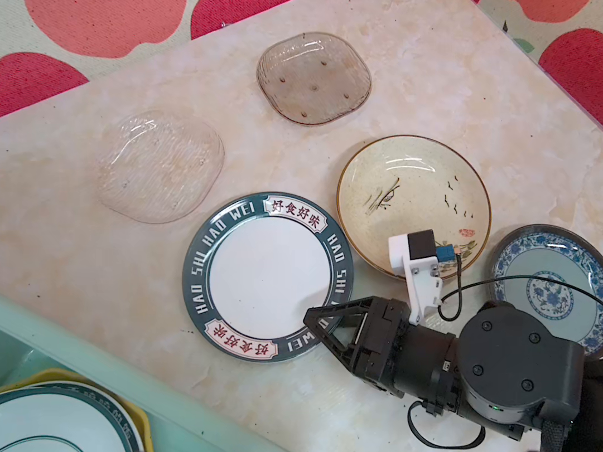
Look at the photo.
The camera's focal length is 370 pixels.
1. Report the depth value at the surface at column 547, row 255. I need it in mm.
Looks like 414 mm.
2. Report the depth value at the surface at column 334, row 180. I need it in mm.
Looks like 475 mm.
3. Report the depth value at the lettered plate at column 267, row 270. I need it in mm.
Looks like 424 mm.
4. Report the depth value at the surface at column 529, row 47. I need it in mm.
Looks like 619 mm.
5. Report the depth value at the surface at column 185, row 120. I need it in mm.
Looks like 516 mm.
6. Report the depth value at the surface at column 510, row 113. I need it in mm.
Looks like 512 mm.
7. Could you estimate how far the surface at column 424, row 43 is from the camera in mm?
Its depth is about 571 mm.
